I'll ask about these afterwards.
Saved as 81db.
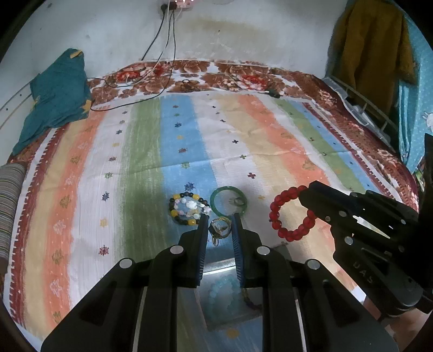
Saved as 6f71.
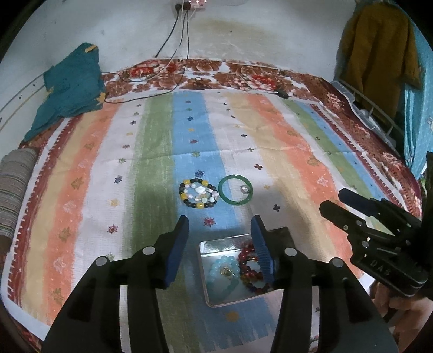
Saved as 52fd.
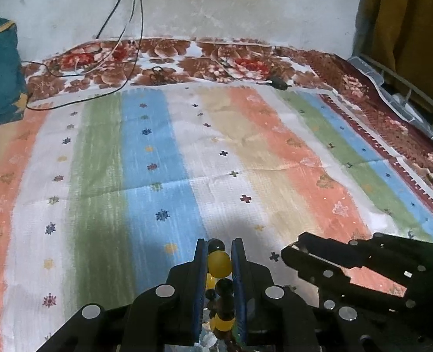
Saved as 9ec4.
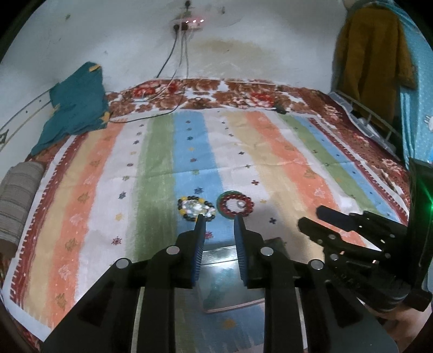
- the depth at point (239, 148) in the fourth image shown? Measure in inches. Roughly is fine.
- about 20 inches
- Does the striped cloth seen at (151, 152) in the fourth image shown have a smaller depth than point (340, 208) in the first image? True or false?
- false
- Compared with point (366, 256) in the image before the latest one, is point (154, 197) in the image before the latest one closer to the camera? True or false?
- false
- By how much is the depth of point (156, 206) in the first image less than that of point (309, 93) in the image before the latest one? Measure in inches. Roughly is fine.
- 21 inches
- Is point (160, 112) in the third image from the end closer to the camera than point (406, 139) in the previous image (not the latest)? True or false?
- true
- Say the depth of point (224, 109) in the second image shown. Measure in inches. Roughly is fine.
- about 22 inches
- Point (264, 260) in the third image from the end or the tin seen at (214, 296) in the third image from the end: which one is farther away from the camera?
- the tin seen at (214, 296) in the third image from the end
